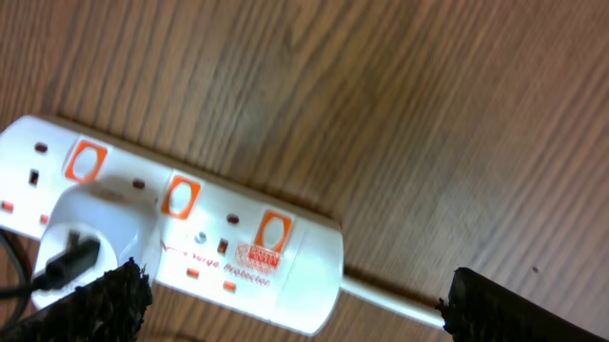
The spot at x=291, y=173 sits 188 millimetres from the camera.
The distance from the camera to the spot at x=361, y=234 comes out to 195 millimetres.
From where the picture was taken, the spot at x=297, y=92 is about 179 millimetres away.
